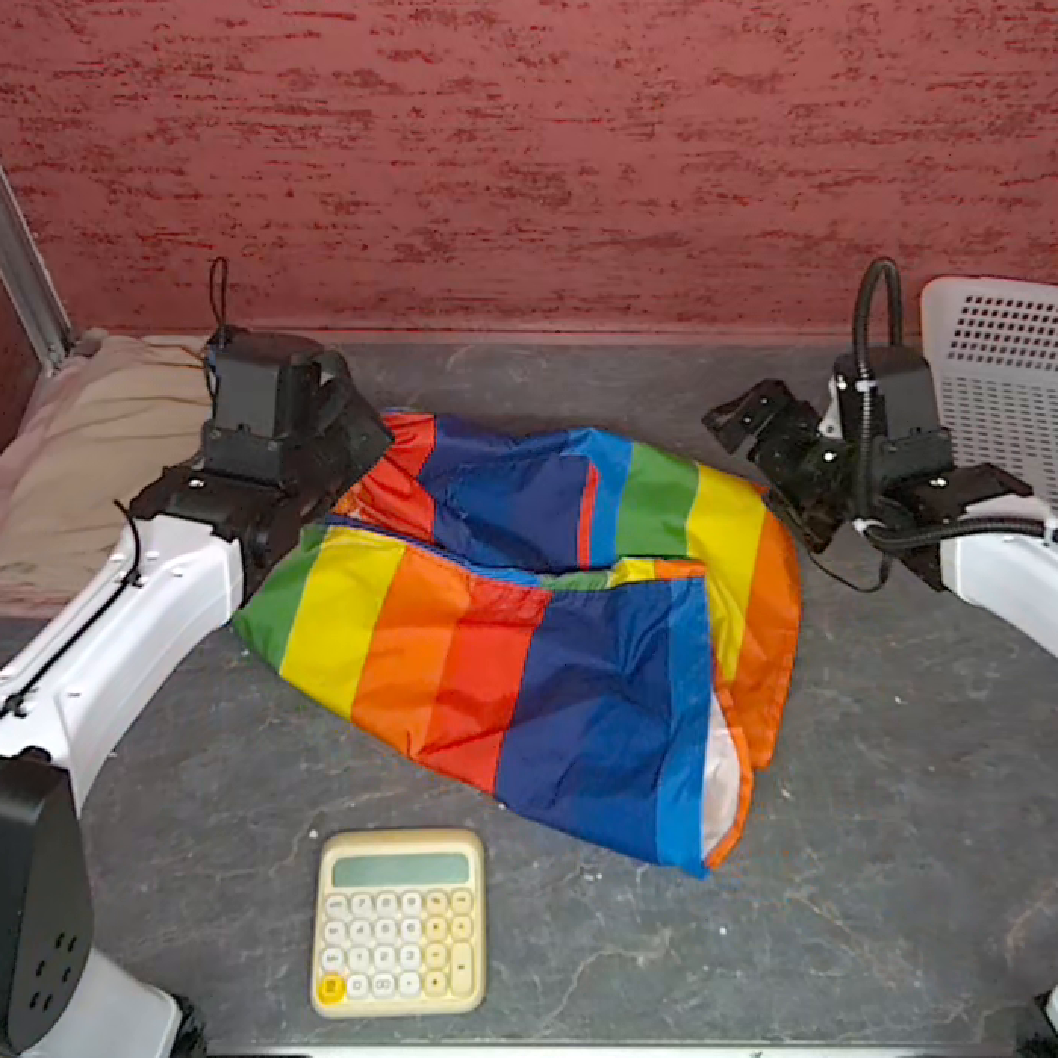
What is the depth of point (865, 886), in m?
0.865
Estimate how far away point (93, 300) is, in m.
1.258
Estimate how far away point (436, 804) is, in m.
0.900
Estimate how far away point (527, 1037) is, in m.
0.792
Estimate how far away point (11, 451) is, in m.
1.097
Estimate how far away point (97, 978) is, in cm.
56.1
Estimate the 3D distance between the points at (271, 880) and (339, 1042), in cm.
13.3
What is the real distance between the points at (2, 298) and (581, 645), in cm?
73.9
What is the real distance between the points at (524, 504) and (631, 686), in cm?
18.5
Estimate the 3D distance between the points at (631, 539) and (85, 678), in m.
0.607
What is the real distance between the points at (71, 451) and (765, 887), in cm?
73.8
